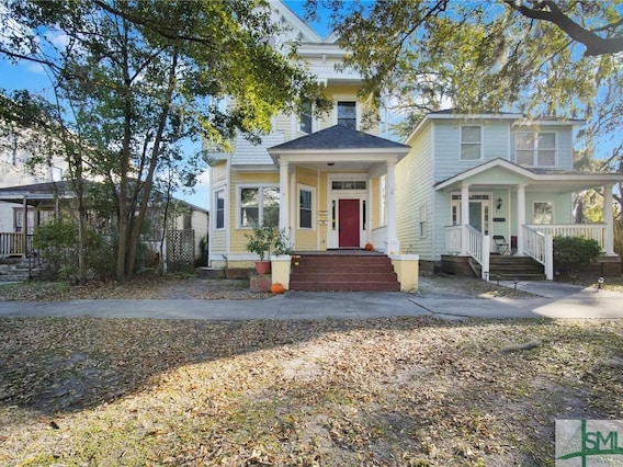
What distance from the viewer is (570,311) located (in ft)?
20.2

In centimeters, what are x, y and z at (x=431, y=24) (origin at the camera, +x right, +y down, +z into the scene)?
(266, -462, 762)

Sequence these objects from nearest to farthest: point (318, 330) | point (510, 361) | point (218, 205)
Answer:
point (510, 361), point (318, 330), point (218, 205)

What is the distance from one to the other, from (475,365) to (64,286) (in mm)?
10285

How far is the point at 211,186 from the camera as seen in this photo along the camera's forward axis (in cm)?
1377

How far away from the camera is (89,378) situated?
337 cm

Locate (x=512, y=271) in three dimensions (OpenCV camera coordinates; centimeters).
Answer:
(671, 126, 1145)

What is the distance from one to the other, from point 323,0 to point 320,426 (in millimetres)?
7376

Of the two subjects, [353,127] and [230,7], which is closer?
[230,7]

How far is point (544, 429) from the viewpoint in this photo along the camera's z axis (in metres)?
2.33

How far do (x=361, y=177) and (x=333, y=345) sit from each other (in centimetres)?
939

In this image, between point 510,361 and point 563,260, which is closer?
point 510,361

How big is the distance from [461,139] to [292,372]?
13388 millimetres

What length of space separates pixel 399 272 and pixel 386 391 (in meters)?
6.44

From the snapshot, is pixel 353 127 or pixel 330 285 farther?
pixel 353 127

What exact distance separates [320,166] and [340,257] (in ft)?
11.8

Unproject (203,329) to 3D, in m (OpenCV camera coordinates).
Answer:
(-1.58, 1.41, 5.12)

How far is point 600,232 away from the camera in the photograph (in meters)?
12.2

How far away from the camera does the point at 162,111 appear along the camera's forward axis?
30.9 ft

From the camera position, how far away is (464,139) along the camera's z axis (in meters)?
14.1

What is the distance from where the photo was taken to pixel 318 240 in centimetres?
1278

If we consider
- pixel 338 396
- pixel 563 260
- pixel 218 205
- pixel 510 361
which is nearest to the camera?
pixel 338 396

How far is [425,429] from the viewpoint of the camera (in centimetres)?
235
